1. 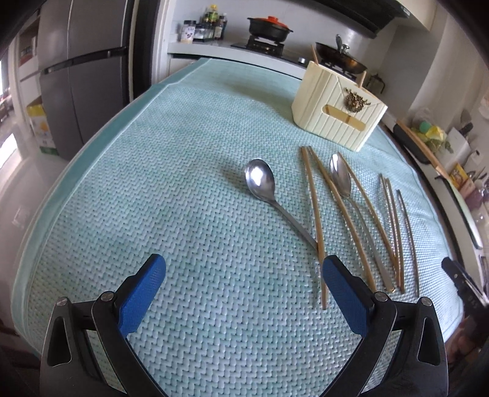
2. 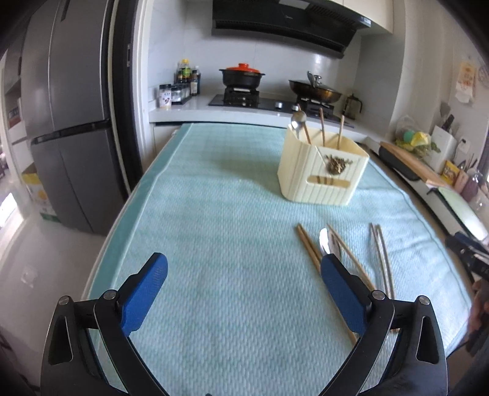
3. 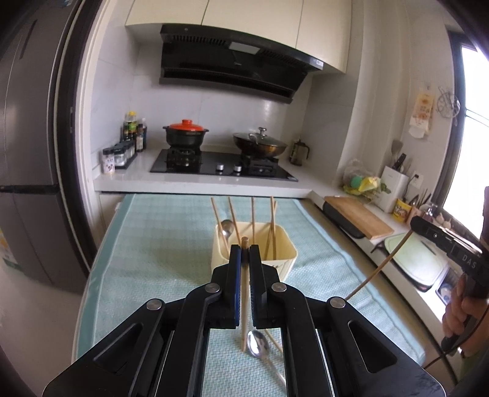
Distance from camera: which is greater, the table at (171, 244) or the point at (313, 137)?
the point at (313, 137)
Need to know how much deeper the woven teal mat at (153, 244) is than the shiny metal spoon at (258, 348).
~8.1 inches
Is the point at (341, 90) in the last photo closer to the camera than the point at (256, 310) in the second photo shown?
no
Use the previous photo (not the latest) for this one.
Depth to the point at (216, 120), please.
~27.7 inches
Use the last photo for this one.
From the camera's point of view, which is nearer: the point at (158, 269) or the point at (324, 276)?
the point at (158, 269)
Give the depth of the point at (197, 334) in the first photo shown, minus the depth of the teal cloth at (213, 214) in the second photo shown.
-8.6 inches
